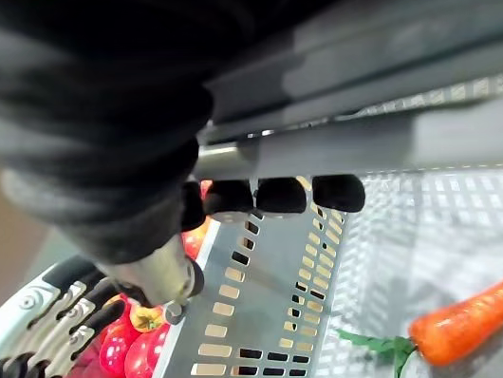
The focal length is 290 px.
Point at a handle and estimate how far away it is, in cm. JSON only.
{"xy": [360, 148], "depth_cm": 6.9}
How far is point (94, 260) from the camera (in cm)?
7.7
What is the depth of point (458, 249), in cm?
25.5
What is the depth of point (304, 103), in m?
0.067
